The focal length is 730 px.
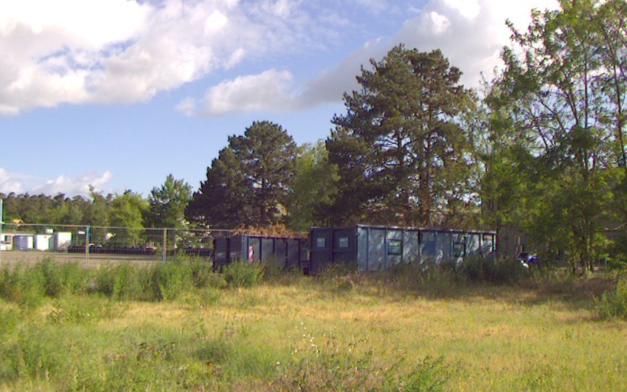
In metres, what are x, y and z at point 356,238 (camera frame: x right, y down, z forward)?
(1.31, 1.29, 22.74)

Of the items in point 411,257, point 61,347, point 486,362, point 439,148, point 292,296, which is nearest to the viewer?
point 61,347

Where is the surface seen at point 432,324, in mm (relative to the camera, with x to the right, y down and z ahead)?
(2010, 2096, 12433)

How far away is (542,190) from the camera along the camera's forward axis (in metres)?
24.3

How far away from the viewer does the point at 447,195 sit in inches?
2330

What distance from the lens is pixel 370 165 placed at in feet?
204

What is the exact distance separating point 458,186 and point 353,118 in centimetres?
1062

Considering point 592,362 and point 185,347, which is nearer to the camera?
point 592,362

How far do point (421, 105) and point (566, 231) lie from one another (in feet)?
146

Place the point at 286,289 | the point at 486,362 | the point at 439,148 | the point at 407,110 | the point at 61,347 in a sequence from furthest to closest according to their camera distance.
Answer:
1. the point at 407,110
2. the point at 439,148
3. the point at 286,289
4. the point at 486,362
5. the point at 61,347

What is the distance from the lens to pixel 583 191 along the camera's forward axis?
23.1 metres

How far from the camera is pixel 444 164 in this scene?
212ft

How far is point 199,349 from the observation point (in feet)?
30.7

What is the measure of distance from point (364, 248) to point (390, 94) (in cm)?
4134

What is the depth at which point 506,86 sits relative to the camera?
80.8 ft

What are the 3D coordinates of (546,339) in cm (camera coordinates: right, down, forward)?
(331, 197, 1052)

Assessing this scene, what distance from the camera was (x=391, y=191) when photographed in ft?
219

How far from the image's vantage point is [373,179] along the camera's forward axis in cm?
5799

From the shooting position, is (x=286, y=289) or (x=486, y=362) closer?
(x=486, y=362)

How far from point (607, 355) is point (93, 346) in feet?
20.3

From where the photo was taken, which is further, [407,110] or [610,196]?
[407,110]

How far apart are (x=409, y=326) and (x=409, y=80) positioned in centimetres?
5308

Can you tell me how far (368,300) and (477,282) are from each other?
4.87m
